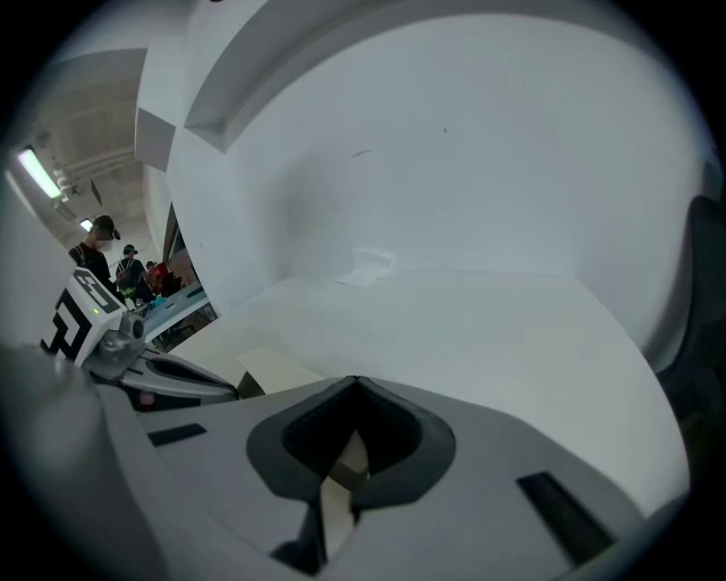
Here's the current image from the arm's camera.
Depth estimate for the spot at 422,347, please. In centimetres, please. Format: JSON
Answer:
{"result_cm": 19.1}
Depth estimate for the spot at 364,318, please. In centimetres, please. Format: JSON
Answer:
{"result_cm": 27.1}
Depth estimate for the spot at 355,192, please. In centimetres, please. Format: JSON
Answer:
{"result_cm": 35.8}
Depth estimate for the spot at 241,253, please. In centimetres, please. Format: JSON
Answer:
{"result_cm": 61.5}
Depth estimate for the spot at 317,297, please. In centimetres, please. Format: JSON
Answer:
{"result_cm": 37.7}
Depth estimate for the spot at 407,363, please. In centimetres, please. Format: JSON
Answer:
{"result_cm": 17.6}
